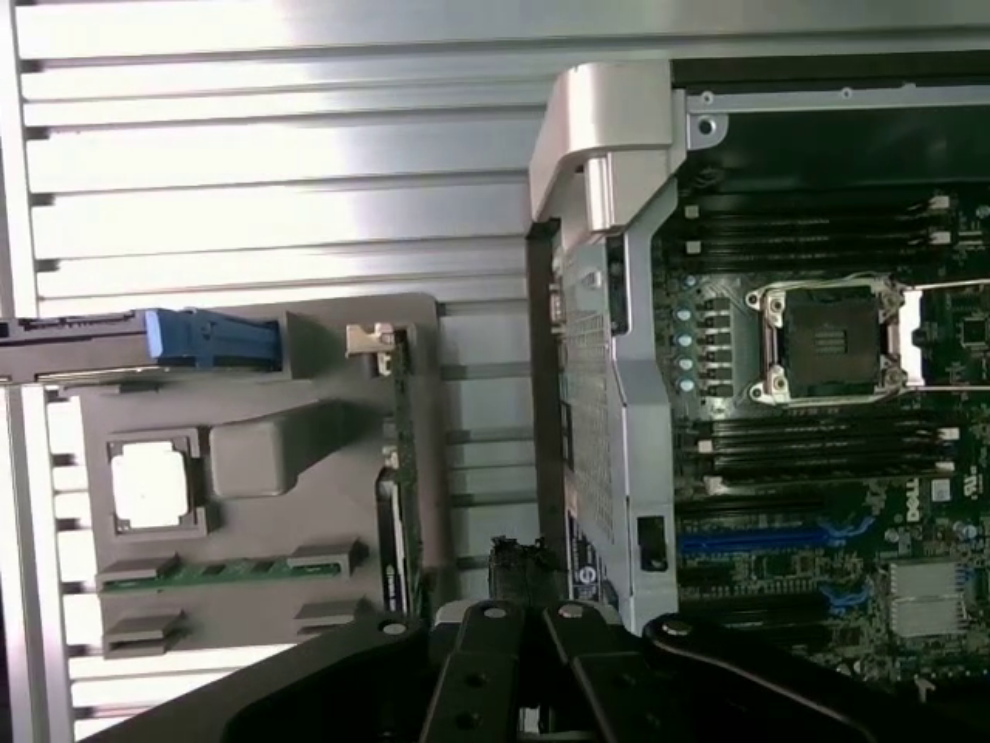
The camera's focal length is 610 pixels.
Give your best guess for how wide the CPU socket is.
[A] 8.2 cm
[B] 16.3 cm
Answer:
A
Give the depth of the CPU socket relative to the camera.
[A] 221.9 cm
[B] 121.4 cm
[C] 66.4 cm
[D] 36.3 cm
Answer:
D
